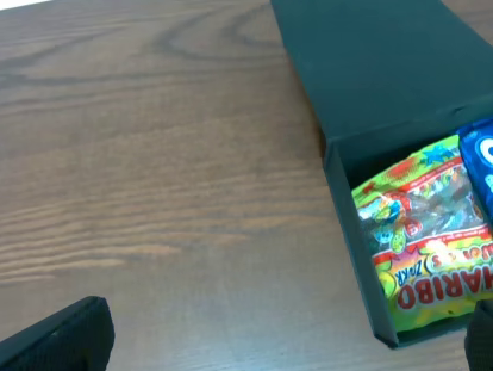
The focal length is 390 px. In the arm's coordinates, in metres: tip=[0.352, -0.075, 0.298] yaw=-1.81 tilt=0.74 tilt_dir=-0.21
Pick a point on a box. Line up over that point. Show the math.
Box: at (406, 78)
Where the gripper would land: (291, 300)
Error right in the image ≈ 0.114 m
Error up in the image ≈ 0.215 m
Image right, in the arm's axes = (cos(yaw), sin(yaw)) = (cos(-1.81), sin(-1.81)) = (-0.237, -0.972)
Image up, in the arm's axes = (-sin(yaw), cos(yaw)) = (0.972, -0.237)
Move = error right * image right + error up * image up = 0.114 * (-0.237, -0.972) + 0.215 * (0.972, -0.237) = (0.182, -0.162) m
Target = tip + move = (0.352, -0.075) + (0.182, -0.162) = (0.534, -0.237) m
Length of the move = sqrt(0.182^2 + (-0.162)^2) = 0.244 m
Lined up to begin with (within 0.02 m)? 0.244 >= 0.02, so no
